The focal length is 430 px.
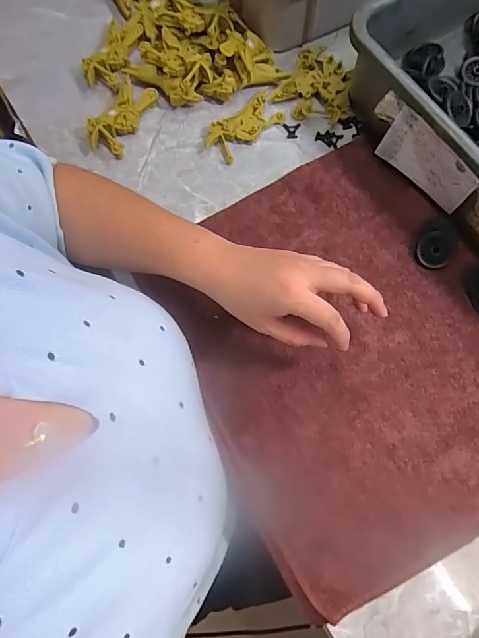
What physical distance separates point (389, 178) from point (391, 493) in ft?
1.08

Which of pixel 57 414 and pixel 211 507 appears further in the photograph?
pixel 211 507

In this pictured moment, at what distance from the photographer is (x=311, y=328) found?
36.1cm

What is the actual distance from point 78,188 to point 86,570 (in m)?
0.31

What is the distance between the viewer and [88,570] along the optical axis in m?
0.23

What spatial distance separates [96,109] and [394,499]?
21.69 inches

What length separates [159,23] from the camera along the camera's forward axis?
54.1 centimetres

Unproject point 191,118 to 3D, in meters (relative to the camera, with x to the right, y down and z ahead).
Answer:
(-0.059, -0.249, 0.526)

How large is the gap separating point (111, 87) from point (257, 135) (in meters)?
0.20

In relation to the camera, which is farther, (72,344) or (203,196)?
(203,196)

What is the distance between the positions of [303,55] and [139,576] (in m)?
0.57

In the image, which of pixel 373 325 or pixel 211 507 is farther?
pixel 373 325

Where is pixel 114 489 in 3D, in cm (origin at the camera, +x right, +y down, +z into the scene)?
(-7.2, 9.8, 25.3)

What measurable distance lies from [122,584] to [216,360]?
22.0 centimetres

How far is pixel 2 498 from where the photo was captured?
7.91 inches

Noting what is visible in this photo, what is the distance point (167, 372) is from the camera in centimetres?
32.9

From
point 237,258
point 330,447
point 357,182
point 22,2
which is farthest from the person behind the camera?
point 22,2

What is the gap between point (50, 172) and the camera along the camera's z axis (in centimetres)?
39.1

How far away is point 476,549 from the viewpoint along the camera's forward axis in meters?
0.38

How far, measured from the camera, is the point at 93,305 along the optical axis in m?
0.30

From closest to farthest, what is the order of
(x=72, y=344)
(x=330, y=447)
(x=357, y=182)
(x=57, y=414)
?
(x=57, y=414) < (x=72, y=344) < (x=330, y=447) < (x=357, y=182)

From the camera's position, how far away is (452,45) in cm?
54.8

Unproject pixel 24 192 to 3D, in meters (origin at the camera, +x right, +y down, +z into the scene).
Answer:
(-0.178, -0.105, 0.353)
